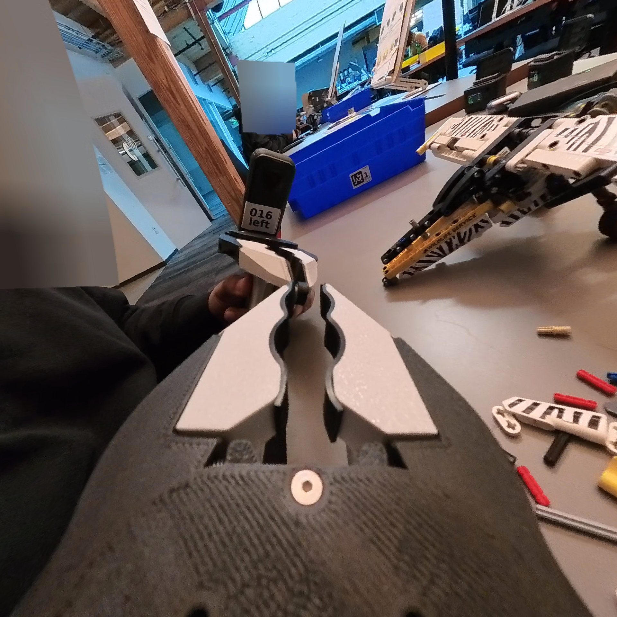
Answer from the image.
Range to the wooden post at (173, 96) (inches)? Around 59.7 inches.
Give the depth of the striped model plane at (500, 187) relative to the camera. Answer in inches. The depth is 7.9 inches.
how far away is the grey table at (434, 300) from the camera in this shot
Answer in inches. 9.1 inches.
Depth check: which is nearer the camera, pixel (418, 36) or pixel (442, 391)? pixel (442, 391)
Looking at this photo, is pixel (270, 407) farther from the camera than pixel (161, 294)? (Y/N) N
What's the 3D distance the grey table at (434, 300) to the wooden post at (173, 96) (inches)? About 78.6 inches apart.
From where this photo was taken, how far away is pixel (472, 494) (inches)? It's roughly 2.1 inches from the lens.
